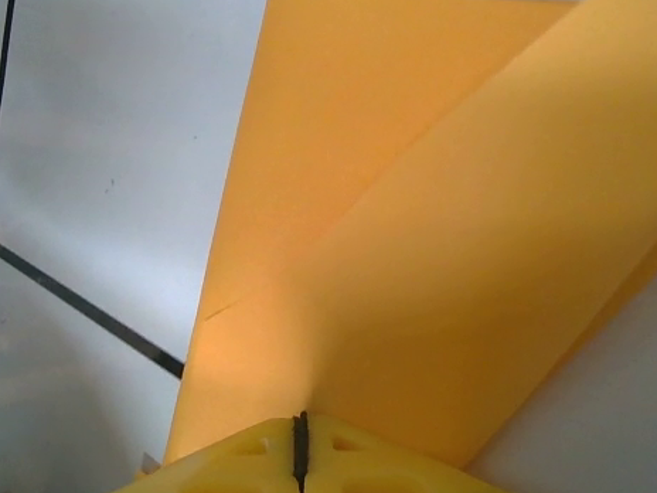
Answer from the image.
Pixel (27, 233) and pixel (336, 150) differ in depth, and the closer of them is pixel (336, 150).
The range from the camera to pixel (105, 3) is 12.6 cm.
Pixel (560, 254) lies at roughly 7.2 cm from the camera.
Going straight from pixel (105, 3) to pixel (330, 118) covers 7.1 cm.
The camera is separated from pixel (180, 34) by 11.3 cm.
